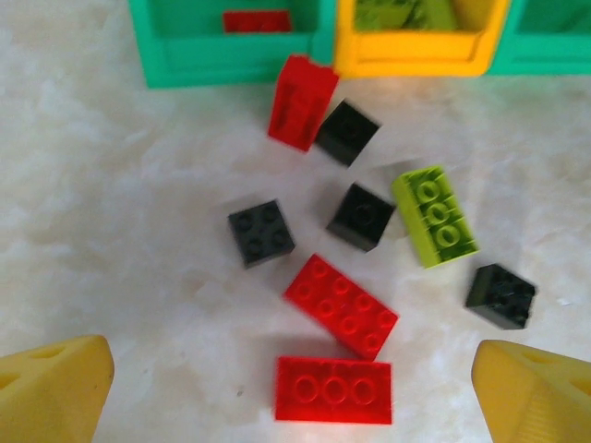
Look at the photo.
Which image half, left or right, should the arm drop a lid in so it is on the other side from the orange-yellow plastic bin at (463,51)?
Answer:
Left
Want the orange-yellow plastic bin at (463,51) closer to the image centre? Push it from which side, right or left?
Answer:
Right
